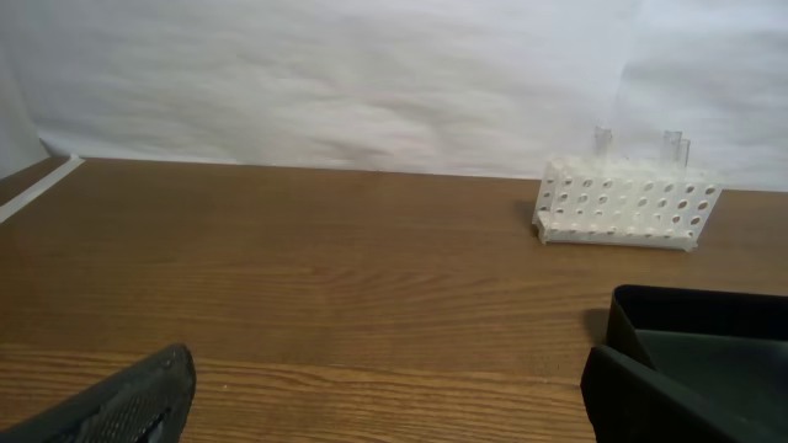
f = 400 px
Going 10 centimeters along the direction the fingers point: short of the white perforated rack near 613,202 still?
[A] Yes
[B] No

A

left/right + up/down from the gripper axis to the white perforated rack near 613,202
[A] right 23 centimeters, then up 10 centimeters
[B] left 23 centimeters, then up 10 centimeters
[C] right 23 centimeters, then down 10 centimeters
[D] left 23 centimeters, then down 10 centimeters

C

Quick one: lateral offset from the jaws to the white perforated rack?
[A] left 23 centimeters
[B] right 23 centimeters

B

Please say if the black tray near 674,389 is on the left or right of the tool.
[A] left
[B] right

B

